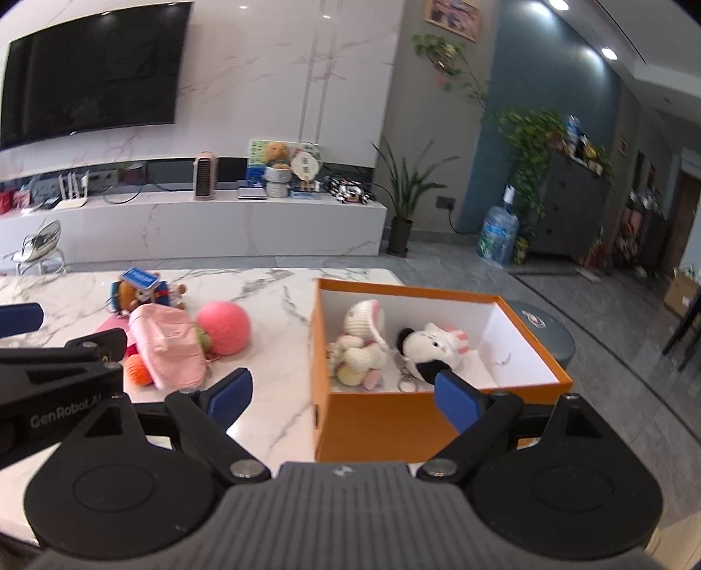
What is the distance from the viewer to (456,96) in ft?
5.93

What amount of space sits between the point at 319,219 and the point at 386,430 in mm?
1499

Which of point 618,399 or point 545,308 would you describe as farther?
point 545,308

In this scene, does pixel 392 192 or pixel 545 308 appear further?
pixel 392 192

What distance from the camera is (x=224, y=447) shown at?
6.3 cm

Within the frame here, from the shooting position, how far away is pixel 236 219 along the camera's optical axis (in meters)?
1.53

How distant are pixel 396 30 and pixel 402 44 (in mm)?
104

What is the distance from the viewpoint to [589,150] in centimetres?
222.7

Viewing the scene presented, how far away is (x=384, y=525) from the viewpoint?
4.4 cm

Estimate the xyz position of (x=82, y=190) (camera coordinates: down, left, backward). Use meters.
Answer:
(-0.577, 1.431, -1.294)

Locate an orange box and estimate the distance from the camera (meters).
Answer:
(420, 421), 0.287 meters

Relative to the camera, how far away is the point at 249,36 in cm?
126.5

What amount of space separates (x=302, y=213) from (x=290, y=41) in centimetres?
98.2

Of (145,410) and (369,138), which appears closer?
(145,410)

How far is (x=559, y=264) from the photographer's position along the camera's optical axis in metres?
2.59

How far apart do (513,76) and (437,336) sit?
8.082 feet

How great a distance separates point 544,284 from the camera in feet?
6.73

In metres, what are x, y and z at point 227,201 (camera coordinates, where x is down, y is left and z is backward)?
(-0.456, 0.567, -1.472)
